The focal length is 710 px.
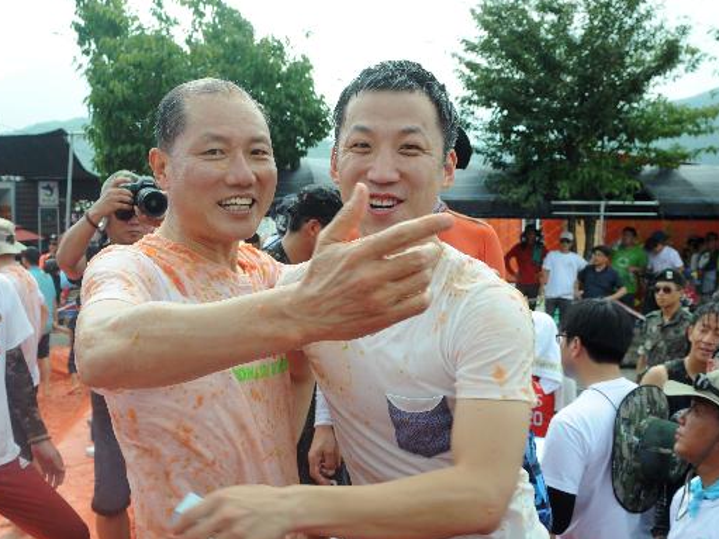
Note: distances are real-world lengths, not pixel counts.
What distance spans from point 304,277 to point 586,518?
6.59 feet

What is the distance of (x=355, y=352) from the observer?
58.2 inches

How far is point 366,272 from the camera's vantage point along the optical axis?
1.03 meters

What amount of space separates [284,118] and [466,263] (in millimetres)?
12806

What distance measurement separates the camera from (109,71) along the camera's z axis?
12337mm

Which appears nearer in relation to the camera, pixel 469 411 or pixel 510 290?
pixel 469 411

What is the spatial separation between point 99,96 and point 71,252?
953 cm

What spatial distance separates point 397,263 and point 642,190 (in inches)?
548

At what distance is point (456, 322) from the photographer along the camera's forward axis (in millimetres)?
1389

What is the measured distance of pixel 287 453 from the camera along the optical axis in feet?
5.50

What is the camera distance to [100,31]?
43.3ft

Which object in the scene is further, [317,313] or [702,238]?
[702,238]

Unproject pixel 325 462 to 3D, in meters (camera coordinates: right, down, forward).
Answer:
(-0.10, 0.57, 2.09)

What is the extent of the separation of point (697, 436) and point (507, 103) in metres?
12.1

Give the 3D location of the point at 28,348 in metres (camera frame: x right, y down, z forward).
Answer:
(-1.60, 0.38, 3.37)

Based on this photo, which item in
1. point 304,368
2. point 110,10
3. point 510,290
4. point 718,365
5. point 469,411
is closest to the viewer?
point 469,411

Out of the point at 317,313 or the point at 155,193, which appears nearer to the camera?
the point at 317,313

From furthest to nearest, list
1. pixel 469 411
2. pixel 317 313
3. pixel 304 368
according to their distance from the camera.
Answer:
1. pixel 304 368
2. pixel 469 411
3. pixel 317 313

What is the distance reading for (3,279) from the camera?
10.7 ft

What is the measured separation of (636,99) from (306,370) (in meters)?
13.3

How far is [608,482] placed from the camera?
259 centimetres

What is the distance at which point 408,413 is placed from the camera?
1.44 m

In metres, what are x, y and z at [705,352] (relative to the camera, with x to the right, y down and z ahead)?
(2.03, 0.49, 4.24)
